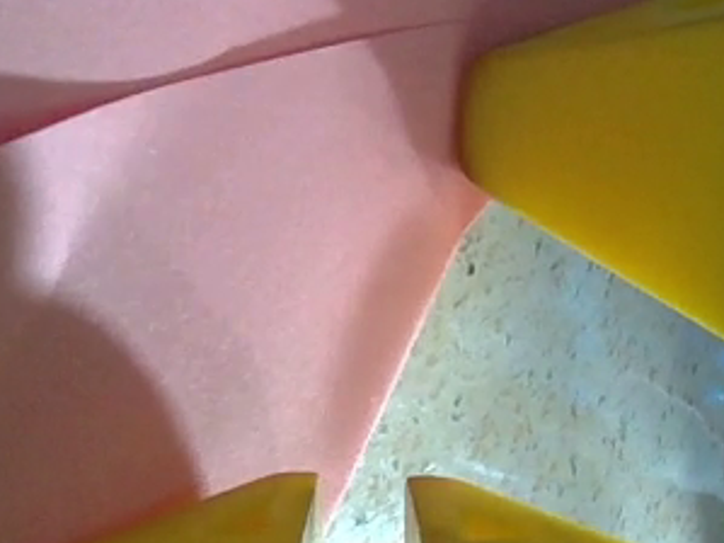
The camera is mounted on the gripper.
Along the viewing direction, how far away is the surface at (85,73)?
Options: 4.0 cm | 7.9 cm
7.9 cm
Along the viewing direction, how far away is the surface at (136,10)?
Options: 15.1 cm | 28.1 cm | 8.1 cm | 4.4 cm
8.1 cm
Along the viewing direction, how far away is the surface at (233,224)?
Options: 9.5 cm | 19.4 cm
9.5 cm
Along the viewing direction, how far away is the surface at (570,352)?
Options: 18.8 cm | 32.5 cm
18.8 cm
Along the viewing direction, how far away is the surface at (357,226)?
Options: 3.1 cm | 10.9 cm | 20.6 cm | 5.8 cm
10.9 cm
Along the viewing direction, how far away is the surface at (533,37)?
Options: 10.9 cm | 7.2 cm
10.9 cm
